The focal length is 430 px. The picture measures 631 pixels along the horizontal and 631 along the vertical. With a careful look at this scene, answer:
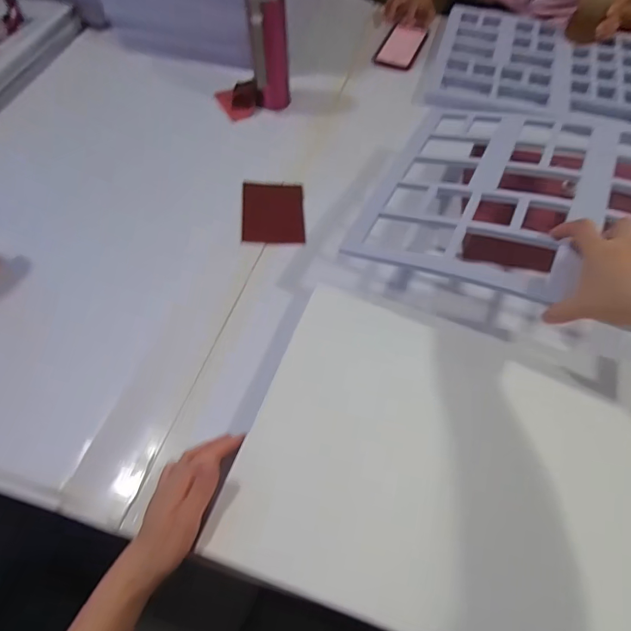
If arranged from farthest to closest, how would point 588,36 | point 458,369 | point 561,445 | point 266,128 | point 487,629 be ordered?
point 588,36
point 266,128
point 458,369
point 561,445
point 487,629

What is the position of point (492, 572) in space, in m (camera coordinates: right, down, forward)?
(0.167, 0.243, 0.390)

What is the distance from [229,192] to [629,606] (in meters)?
0.817

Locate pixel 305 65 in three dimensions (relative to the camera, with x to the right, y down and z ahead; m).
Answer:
(-0.019, -0.528, 0.928)

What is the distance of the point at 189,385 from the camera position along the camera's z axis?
530 mm

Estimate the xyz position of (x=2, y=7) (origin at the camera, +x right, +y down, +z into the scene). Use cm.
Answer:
(-63.2, -62.2, 90.5)

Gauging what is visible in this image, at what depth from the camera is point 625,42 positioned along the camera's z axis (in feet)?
3.151

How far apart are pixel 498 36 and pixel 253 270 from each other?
82.7 centimetres

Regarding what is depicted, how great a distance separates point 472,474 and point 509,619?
12.7cm

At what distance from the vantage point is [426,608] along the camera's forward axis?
373mm

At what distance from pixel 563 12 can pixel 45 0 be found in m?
1.198

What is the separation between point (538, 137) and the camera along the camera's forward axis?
617 millimetres

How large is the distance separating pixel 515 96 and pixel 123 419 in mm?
917

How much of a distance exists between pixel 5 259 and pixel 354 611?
0.645m

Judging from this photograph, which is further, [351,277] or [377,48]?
[377,48]

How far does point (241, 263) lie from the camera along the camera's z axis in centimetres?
64.7

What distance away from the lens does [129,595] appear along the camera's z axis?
0.348 m

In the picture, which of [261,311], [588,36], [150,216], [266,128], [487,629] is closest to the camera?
[487,629]

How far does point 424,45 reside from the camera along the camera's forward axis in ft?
3.245

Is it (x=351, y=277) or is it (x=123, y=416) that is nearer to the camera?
(x=123, y=416)

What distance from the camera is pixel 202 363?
558 mm

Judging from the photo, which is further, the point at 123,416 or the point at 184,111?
the point at 184,111

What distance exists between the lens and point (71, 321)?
2.516 ft
